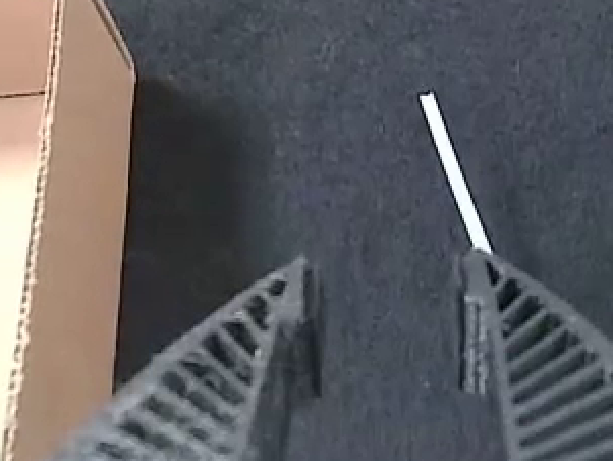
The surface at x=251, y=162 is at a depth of 23.6 centimetres.
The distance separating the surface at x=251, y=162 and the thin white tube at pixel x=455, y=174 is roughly 5.2 centimetres.
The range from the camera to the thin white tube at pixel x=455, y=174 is 22.5 centimetres.
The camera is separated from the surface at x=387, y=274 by 21.6 centimetres.
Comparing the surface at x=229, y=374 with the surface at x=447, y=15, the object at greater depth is the surface at x=447, y=15.
